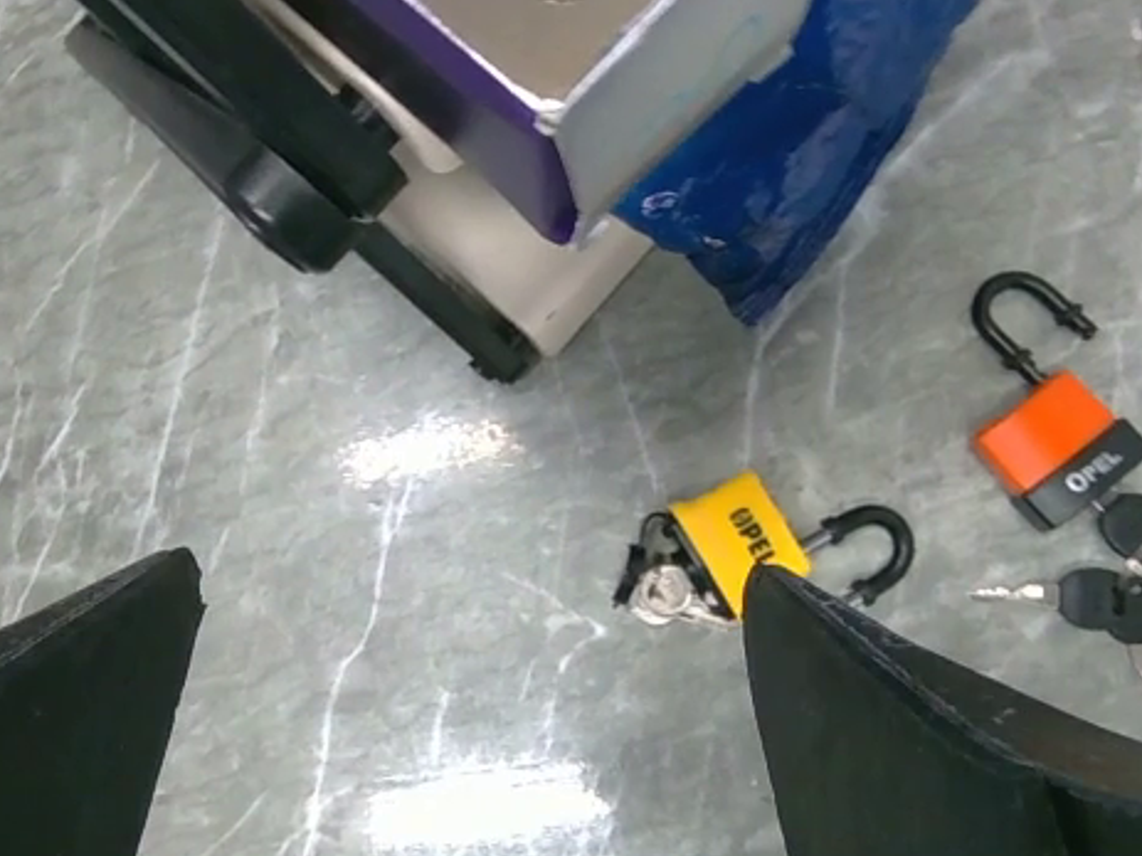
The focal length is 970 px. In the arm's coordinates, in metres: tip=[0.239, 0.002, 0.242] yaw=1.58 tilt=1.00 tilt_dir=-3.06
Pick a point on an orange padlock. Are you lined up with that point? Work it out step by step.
Orange padlock: at (1054, 455)
Where the gripper would land if lowered vertically: (568, 577)
Offset right in the picture ≈ 0.173 m
Offset up in the picture ≈ 0.044 m
Picture right, in the arm's axes = (cos(yaw), sin(yaw)) = (cos(1.58), sin(1.58)) = (-0.009, 1.000)
Picture up, in the arm's axes = (-sin(yaw), cos(yaw)) = (-1.000, -0.009)
Move = offset right * picture right + offset up * picture up = 0.173 * (-0.009, 1.000) + 0.044 * (-1.000, -0.009) = (-0.046, 0.173) m
New position = tip + move = (0.239, 0.002) + (-0.046, 0.173) = (0.193, 0.175) m
Distance to move = sqrt((-0.046)^2 + 0.173^2) = 0.179 m
Lined up (within 0.02 m)? 0.179 >= 0.02, so no
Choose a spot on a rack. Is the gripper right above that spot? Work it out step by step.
Rack: at (292, 186)
Where the gripper would land if lowered vertically: (568, 577)
Offset right in the picture ≈ -0.032 m
Offset up in the picture ≈ 0.066 m
Picture right, in the arm's axes = (cos(yaw), sin(yaw)) = (cos(1.58), sin(1.58)) = (-0.009, 1.000)
Picture up, in the arm's axes = (-sin(yaw), cos(yaw)) = (-1.000, -0.009)
Move = offset right * picture right + offset up * picture up = -0.032 * (-0.009, 1.000) + 0.066 * (-1.000, -0.009) = (-0.066, -0.033) m
New position = tip + move = (0.239, 0.002) + (-0.066, -0.033) = (0.173, -0.031) m
Distance to move = sqrt((-0.066)^2 + (-0.033)^2) = 0.074 m
Lined up (within 0.02 m)? 0.074 >= 0.02, so no
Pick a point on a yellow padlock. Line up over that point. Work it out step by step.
Yellow padlock: at (741, 539)
Where the gripper would land if lowered vertically: (568, 577)
Offset right in the picture ≈ 0.063 m
Offset up in the picture ≈ 0.014 m
Picture right, in the arm's axes = (cos(yaw), sin(yaw)) = (cos(1.58), sin(1.58)) = (-0.009, 1.000)
Picture up, in the arm's axes = (-sin(yaw), cos(yaw)) = (-1.000, -0.009)
Move = offset right * picture right + offset up * picture up = 0.063 * (-0.009, 1.000) + 0.014 * (-1.000, -0.009) = (-0.015, 0.063) m
New position = tip + move = (0.239, 0.002) + (-0.015, 0.063) = (0.224, 0.065) m
Distance to move = sqrt((-0.015)^2 + 0.063^2) = 0.065 m
Lined up to begin with (within 0.02 m)? 0.065 >= 0.02, so no
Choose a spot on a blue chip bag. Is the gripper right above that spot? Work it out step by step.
Blue chip bag: at (829, 90)
Where the gripper would land if lowered vertically: (568, 577)
Offset right in the picture ≈ 0.091 m
Offset up in the picture ≈ 0.162 m
Picture right, in the arm's axes = (cos(yaw), sin(yaw)) = (cos(1.58), sin(1.58)) = (-0.009, 1.000)
Picture up, in the arm's axes = (-sin(yaw), cos(yaw)) = (-1.000, -0.009)
Move = offset right * picture right + offset up * picture up = 0.091 * (-0.009, 1.000) + 0.162 * (-1.000, -0.009) = (-0.163, 0.090) m
New position = tip + move = (0.239, 0.002) + (-0.163, 0.090) = (0.076, 0.092) m
Distance to move = sqrt((-0.163)^2 + 0.090^2) = 0.186 m
Lined up (within 0.02 m)? 0.186 >= 0.02, so no
